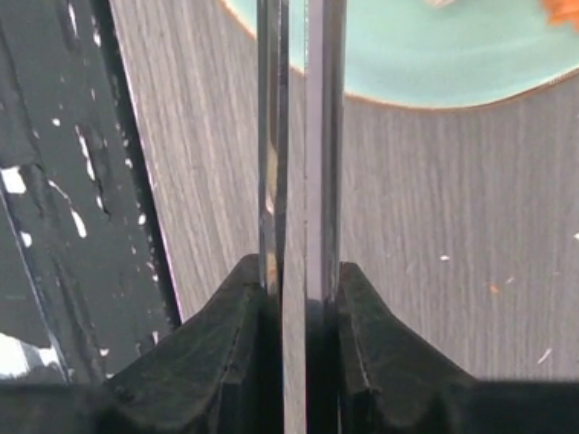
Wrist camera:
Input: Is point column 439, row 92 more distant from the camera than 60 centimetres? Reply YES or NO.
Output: NO
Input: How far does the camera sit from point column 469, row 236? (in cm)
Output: 30 centimetres
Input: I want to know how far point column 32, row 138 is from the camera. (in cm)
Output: 29 centimetres
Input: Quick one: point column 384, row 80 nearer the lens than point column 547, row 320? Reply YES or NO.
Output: YES
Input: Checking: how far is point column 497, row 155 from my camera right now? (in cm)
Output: 28 centimetres
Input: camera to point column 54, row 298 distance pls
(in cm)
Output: 33 centimetres
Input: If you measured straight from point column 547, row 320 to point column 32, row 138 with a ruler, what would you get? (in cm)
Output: 25 centimetres
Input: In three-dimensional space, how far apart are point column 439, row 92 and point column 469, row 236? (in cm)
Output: 8 centimetres
